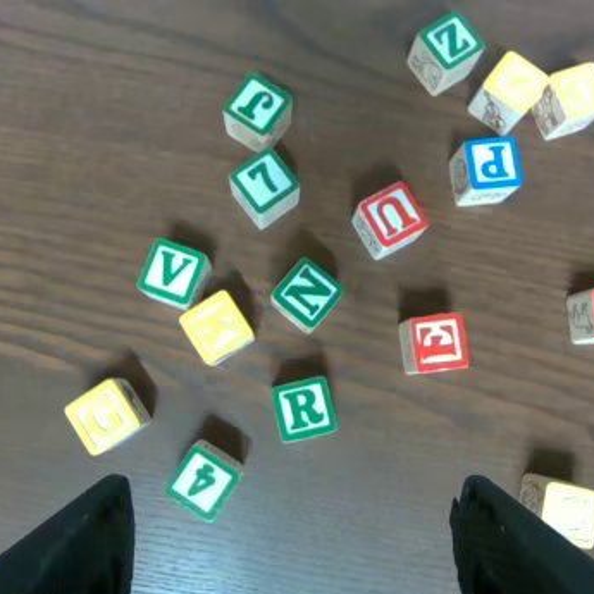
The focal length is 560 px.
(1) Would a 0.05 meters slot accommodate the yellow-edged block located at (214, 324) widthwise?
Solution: yes
